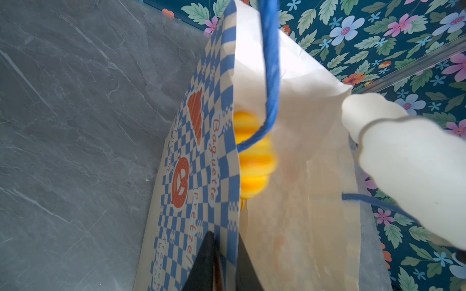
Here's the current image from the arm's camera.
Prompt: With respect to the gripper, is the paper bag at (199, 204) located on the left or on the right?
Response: left

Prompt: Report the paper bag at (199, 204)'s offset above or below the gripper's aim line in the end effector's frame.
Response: up by 17 mm

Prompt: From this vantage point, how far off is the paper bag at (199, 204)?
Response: roughly 95 mm

